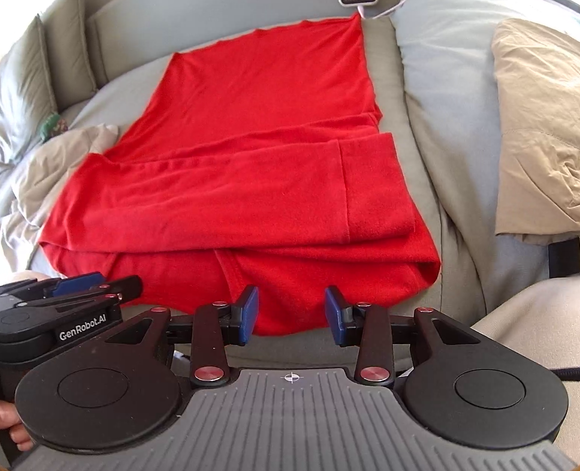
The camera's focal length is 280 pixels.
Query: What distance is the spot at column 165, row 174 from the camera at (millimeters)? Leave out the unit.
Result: 254
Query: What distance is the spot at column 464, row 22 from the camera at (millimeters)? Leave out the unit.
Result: 243
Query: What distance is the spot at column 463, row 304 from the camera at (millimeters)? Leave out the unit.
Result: 169
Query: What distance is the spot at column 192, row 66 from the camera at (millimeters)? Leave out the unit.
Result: 448
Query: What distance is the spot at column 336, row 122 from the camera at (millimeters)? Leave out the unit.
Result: 237
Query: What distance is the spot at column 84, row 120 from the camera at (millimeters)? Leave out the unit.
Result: 509
